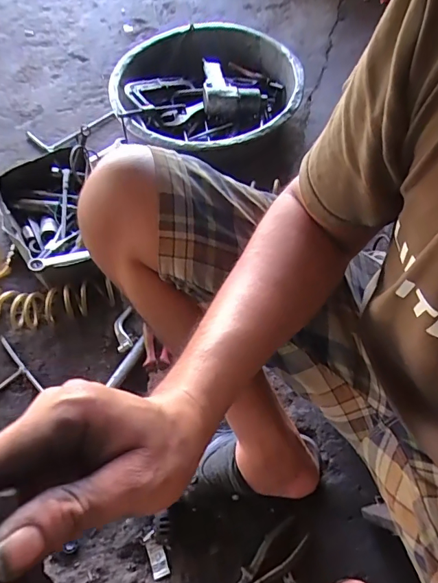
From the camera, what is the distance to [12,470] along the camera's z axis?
0.618ft

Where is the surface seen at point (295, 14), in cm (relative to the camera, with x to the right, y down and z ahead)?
(24.2, -87.4, 137.3)

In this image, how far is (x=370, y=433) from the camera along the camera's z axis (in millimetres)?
463

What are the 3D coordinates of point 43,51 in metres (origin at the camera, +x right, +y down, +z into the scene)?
(-0.552, -0.757, 1.369)

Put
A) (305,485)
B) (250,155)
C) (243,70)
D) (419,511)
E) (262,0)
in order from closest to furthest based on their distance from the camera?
(419,511) < (305,485) < (250,155) < (243,70) < (262,0)

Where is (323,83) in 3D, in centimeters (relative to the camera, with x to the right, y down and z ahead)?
(29.6, -58.9, 123.1)

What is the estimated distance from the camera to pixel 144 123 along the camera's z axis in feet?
3.47

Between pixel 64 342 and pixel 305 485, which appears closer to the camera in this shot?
pixel 305 485

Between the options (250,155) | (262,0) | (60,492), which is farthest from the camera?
(262,0)

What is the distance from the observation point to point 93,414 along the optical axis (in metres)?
0.21

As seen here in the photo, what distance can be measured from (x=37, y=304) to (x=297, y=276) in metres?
0.64

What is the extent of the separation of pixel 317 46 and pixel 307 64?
0.10 m

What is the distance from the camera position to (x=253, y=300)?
0.34 meters

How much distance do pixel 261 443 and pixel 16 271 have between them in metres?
0.64

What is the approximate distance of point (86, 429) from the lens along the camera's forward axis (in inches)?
8.11

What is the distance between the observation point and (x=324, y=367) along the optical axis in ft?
1.53

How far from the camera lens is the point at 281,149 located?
1036 millimetres

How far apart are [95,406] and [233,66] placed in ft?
3.73

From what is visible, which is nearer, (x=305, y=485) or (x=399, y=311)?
(x=399, y=311)

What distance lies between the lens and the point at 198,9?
57.43 inches

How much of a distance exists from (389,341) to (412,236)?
97 mm

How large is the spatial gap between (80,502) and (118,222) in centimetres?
30.3

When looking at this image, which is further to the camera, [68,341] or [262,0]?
[262,0]
